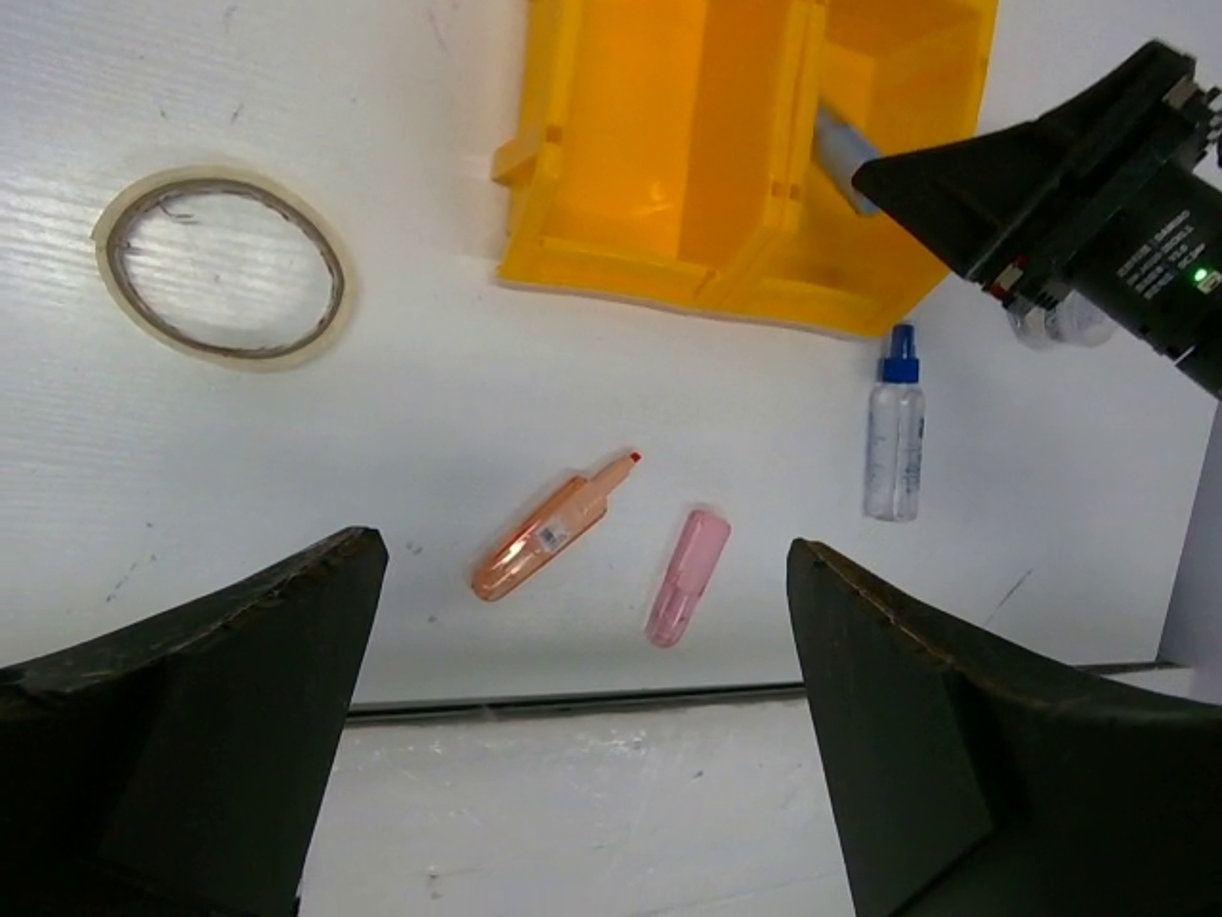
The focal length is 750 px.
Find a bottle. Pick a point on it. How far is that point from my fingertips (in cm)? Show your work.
Where the fingertips would meet: at (580, 549), depth ≈ 14.9 cm
Bottle: at (898, 400), depth ≈ 48.3 cm
Ahead = object depth - fingertip depth = 48.3 - 14.9 = 33.4 cm
Right of the fingertips ≈ 19.2 cm
Down from the fingertips ≈ -5.9 cm
Straight-line distance = √(ahead² + right² + down²) = √(33.4² + 19.2² + (-5.9)²) = 39.0 cm
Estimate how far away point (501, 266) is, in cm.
34.8
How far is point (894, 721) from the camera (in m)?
0.09
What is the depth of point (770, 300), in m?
0.41
